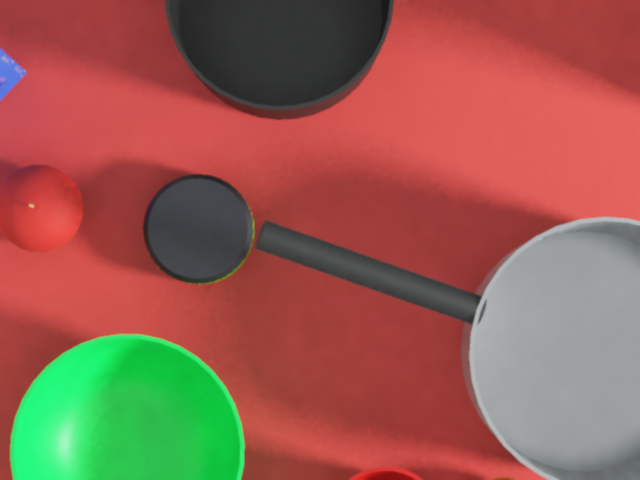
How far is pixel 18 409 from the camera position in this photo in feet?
4.74

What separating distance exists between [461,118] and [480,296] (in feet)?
0.58

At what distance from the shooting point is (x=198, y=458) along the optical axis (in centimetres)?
143.5

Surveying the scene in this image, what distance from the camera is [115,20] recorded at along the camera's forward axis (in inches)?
57.34

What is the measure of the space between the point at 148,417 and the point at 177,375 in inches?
1.77

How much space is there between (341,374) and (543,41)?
1.010 feet

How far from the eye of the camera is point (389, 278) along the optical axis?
1.32 meters

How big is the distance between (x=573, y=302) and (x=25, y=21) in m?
0.49

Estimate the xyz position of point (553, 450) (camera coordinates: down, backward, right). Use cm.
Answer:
(16.5, -144.1, 18.3)

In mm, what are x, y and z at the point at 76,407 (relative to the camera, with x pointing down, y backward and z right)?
(130, -1433, -190)

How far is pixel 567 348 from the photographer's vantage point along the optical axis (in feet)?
4.74

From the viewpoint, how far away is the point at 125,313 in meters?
1.45

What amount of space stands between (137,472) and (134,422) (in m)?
0.04

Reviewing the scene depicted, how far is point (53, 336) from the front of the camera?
1447mm

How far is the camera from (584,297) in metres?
1.45

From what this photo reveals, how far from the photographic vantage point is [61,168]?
145.2 cm

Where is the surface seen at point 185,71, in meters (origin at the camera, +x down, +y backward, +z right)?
(-0.133, -1.455, -0.106)

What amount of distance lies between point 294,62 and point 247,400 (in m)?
0.27
